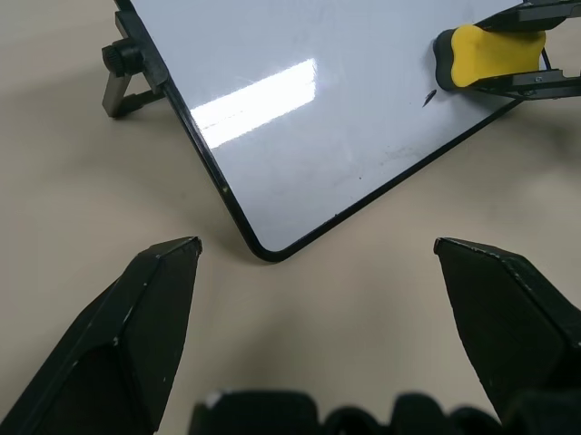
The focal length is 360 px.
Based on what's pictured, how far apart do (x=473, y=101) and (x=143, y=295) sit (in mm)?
234

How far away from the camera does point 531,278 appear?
0.071 meters

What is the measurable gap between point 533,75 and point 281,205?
0.539 feet

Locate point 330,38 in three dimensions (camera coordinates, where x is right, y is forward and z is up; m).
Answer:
(0.020, 0.173, 0.088)

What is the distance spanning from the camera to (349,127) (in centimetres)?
17.8

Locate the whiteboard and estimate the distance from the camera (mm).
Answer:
(300, 118), 165 mm

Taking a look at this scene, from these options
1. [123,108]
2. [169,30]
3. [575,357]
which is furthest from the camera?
[123,108]

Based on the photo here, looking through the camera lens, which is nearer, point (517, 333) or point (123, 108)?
point (517, 333)

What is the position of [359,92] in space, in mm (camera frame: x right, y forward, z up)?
(35, 181, 64)

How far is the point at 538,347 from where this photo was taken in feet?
0.210

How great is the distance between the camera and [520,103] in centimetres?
25.4

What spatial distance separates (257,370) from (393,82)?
0.159 metres

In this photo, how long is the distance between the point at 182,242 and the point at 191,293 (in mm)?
15

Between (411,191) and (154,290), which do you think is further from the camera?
(411,191)

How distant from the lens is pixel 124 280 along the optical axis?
69 mm

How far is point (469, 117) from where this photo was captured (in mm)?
226

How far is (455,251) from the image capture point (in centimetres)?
9.4

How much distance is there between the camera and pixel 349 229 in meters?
0.179
